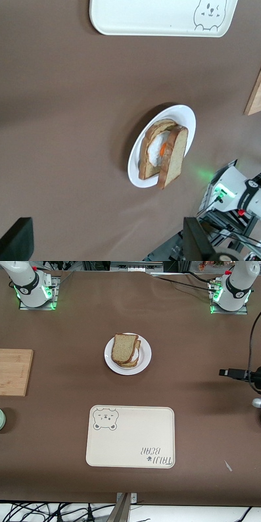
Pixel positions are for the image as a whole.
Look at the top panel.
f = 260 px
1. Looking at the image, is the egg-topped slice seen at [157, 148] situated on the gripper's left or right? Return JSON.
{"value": "right"}
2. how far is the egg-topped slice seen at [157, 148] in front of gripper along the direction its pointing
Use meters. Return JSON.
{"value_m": 0.414}
